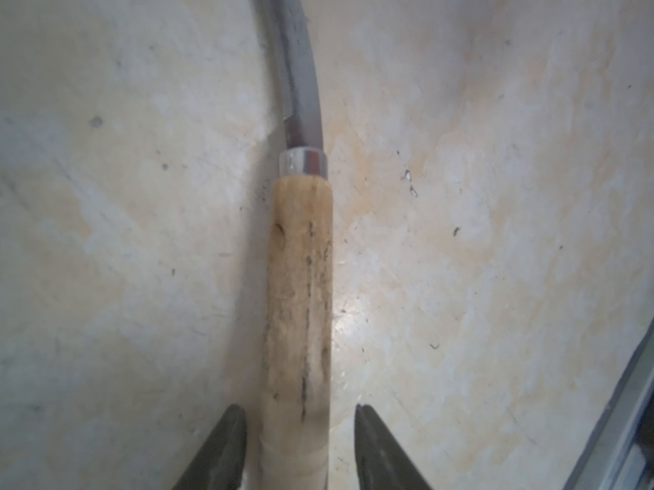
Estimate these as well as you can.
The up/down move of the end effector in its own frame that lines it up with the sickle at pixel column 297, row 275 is 2 inches up.
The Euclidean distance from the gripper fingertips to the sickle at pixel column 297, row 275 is 2 inches.
